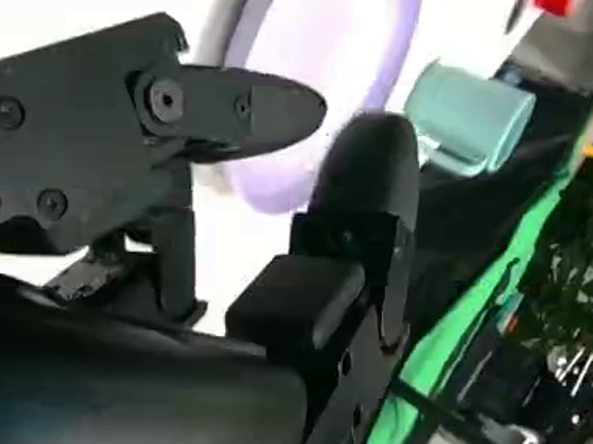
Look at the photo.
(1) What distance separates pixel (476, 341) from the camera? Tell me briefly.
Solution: Relative to the camera, pixel (476, 341) sits at a depth of 1377 millimeters.
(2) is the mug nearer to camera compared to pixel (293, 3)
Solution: No.
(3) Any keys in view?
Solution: No.
